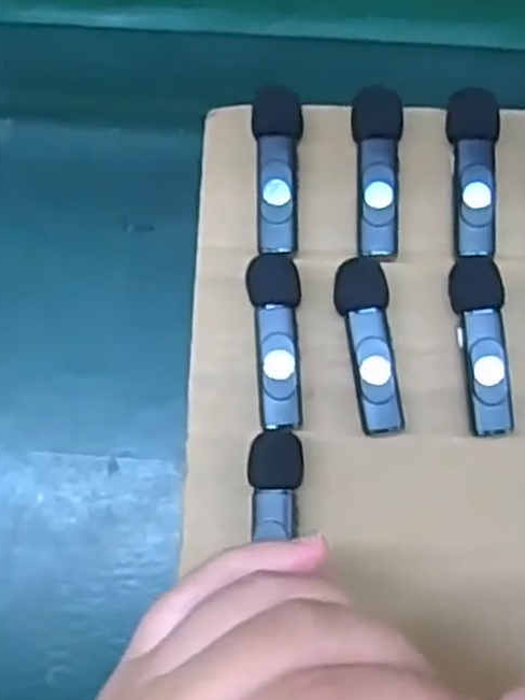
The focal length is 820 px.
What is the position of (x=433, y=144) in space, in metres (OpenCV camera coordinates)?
(0.066, -0.079, 0.315)

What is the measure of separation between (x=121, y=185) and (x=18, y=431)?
11.8cm

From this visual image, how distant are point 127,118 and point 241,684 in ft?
0.93

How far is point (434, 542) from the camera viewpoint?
11.49 inches

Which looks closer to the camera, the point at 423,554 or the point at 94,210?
the point at 423,554

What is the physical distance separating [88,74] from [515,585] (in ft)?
0.95

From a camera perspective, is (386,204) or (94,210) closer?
(386,204)

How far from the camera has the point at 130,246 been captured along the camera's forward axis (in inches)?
14.53

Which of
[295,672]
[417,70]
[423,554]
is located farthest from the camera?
[417,70]

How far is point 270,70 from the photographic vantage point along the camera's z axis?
38.6 cm

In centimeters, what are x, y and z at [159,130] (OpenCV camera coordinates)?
(-4.7, -10.0, 38.0)

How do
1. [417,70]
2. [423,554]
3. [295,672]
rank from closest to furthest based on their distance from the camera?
[295,672] → [423,554] → [417,70]

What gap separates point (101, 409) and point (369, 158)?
153mm

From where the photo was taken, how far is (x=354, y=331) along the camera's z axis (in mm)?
296

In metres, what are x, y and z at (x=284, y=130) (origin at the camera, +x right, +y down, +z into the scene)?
(0.009, -0.083, 0.314)

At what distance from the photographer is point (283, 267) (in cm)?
30.4

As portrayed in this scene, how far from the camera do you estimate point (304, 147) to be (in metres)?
0.33

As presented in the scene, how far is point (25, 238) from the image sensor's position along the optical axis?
36.9cm

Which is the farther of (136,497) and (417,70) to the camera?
(417,70)

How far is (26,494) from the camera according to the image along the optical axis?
1.141ft

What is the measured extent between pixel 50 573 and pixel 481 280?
8.26 inches

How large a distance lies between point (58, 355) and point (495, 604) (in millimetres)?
205

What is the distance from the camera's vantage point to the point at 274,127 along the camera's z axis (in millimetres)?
314
